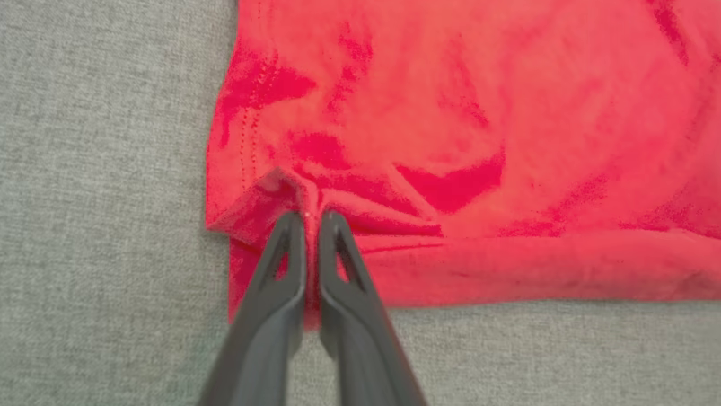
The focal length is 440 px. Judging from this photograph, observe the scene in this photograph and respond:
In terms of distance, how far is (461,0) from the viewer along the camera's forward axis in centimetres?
23.0

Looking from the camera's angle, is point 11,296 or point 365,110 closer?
point 11,296

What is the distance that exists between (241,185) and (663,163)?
21.8cm

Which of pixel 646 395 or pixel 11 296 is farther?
pixel 646 395

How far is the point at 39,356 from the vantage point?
0.109 metres

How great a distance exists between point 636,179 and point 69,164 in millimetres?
248

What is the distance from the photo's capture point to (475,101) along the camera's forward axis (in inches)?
8.13

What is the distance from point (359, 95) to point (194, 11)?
0.072m

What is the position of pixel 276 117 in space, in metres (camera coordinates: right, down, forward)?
(-0.031, -0.032, 0.162)

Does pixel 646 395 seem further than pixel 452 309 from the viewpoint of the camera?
Yes

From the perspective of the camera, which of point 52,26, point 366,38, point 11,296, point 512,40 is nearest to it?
point 11,296

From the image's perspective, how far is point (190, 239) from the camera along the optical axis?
13.4 centimetres

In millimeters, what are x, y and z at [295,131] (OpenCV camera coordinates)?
(-24, -27, 162)

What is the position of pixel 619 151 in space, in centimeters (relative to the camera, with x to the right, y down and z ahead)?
(12.6, -2.6, 23.5)

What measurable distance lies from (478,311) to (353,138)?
0.262 ft

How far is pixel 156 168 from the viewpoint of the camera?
0.135m

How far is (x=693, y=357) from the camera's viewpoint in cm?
21.6

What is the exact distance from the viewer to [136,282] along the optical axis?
0.406ft

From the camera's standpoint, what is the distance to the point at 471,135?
0.198 m

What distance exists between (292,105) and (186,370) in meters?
0.100

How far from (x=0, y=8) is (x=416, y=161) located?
0.516ft

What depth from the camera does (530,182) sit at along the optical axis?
204mm

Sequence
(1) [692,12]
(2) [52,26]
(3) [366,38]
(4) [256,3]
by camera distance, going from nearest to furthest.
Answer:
1. (2) [52,26]
2. (4) [256,3]
3. (3) [366,38]
4. (1) [692,12]
